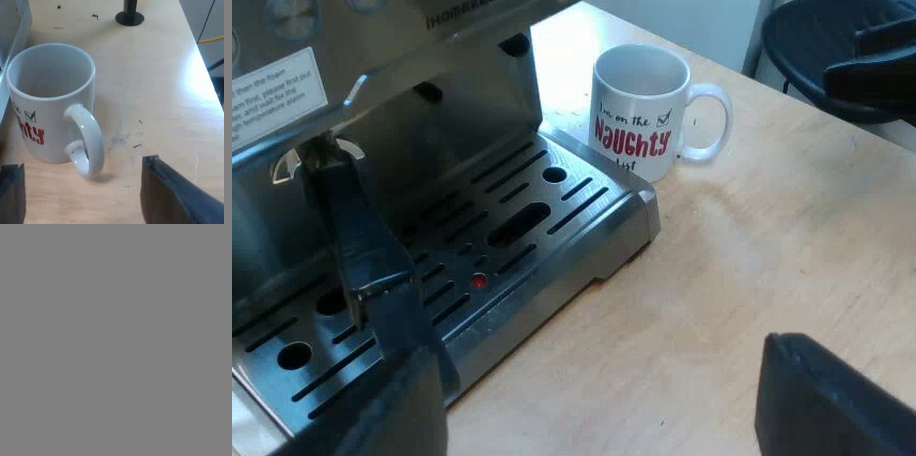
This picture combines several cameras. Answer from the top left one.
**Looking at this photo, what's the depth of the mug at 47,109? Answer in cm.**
24.3 centimetres.

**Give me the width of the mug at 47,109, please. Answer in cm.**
7.6 centimetres.

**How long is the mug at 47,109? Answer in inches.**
4.9 inches.

